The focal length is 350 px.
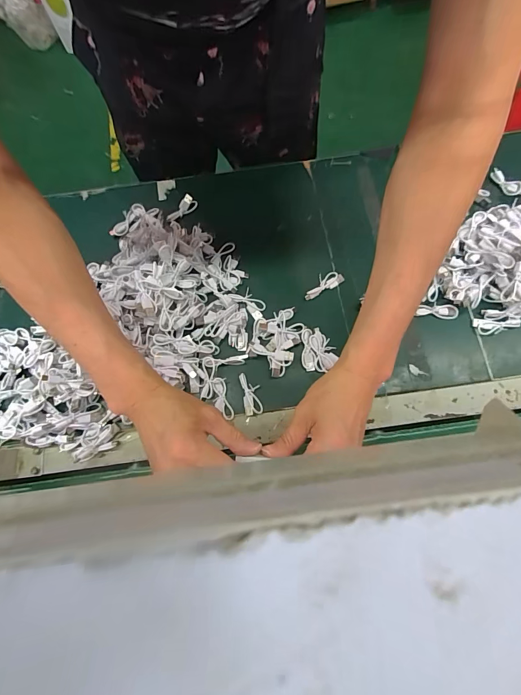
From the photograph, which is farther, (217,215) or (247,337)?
(217,215)

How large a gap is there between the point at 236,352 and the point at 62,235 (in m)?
0.253

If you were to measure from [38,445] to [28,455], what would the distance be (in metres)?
0.026

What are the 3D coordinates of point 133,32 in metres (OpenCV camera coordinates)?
(-0.171, -0.424, 0.466)

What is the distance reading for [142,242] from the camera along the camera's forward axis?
0.499 m

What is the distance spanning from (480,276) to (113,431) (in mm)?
552

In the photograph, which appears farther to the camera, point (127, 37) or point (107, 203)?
point (107, 203)

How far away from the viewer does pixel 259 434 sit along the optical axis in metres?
0.471

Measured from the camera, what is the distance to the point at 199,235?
0.541m

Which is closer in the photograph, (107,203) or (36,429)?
(36,429)

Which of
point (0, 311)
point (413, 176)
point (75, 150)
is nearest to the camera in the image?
point (413, 176)

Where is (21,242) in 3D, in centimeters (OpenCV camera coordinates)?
(-21.1, -9.3, 30.7)

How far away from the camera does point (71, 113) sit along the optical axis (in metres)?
1.789

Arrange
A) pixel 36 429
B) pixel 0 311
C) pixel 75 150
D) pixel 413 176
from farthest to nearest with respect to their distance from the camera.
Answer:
pixel 75 150 > pixel 0 311 > pixel 36 429 > pixel 413 176

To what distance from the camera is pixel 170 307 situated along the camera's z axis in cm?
47.5

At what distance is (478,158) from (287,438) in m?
0.310

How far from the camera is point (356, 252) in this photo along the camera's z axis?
0.539 m

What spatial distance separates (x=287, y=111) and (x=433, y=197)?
0.372m

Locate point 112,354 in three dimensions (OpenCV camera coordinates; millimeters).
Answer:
(-145, 7, 343)

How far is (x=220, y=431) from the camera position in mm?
365

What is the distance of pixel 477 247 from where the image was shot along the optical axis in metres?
0.489

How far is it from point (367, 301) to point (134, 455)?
1.175 ft

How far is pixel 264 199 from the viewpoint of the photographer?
58.2 centimetres
